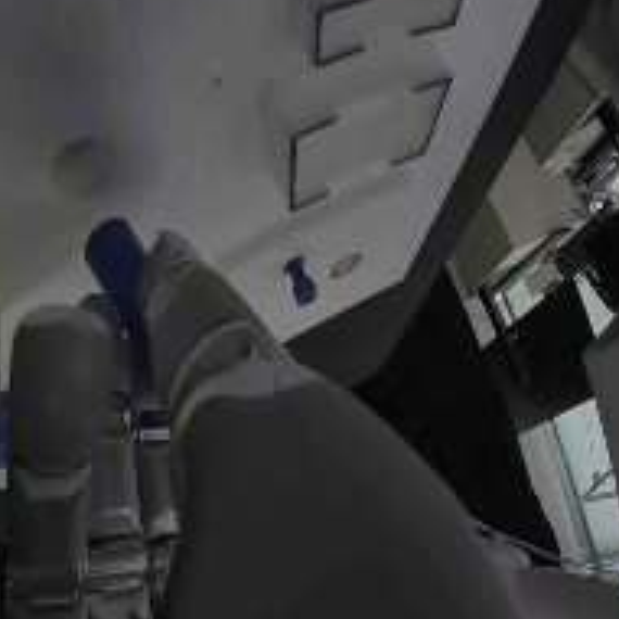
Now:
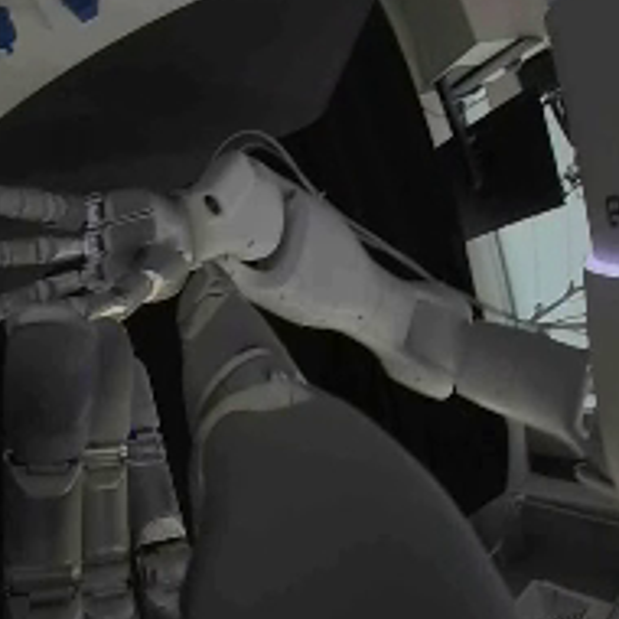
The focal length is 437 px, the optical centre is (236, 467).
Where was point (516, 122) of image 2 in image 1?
[556, 316]
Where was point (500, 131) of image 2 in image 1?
[542, 329]
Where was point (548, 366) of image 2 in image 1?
[602, 610]
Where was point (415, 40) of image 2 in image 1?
[457, 253]
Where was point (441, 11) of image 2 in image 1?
[479, 223]
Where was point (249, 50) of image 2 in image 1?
[321, 355]
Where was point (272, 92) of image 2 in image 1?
[338, 373]
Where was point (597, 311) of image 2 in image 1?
out of view
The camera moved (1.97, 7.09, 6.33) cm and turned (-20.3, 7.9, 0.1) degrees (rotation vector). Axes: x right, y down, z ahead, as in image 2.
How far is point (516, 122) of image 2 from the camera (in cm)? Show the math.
In image 1: (556, 316)
Lens distortion: too large to triangulate
Depth by eye ≈ 125.7 cm
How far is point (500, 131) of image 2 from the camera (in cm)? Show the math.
In image 1: (542, 329)
Lens distortion: too large to triangulate
Depth by eye ≈ 134.4 cm
